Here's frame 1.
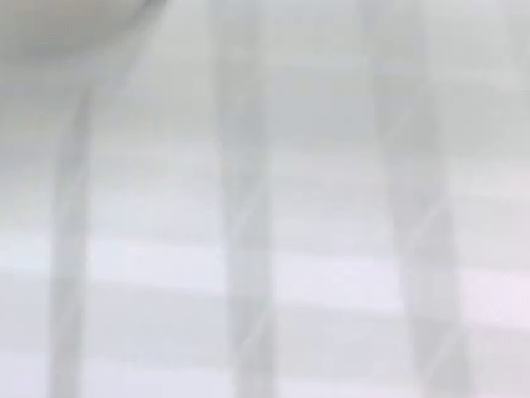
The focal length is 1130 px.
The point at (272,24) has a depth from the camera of 328 mm.
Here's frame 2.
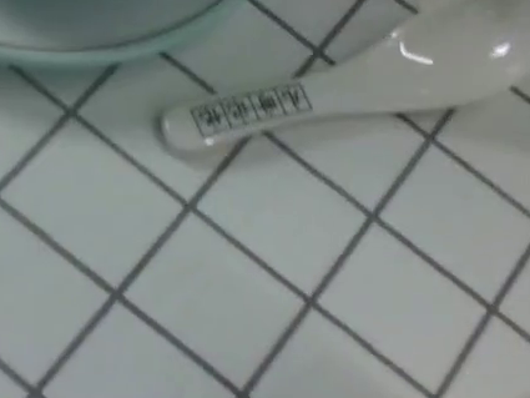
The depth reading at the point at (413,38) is 389 mm.
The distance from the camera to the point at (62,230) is 328 mm.
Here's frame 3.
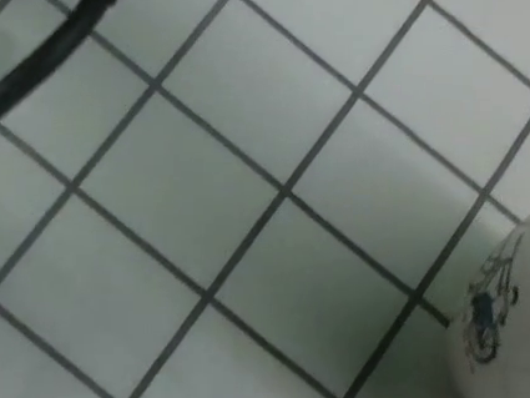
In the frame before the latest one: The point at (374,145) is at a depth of 383 mm.
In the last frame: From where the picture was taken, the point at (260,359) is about 310 mm away.
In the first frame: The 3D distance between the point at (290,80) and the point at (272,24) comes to 20 mm.
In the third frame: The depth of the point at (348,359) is 320 mm.
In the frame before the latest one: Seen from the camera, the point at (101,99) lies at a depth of 351 mm.
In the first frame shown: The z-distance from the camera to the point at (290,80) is 320 mm.
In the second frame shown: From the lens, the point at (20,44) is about 329 mm away.
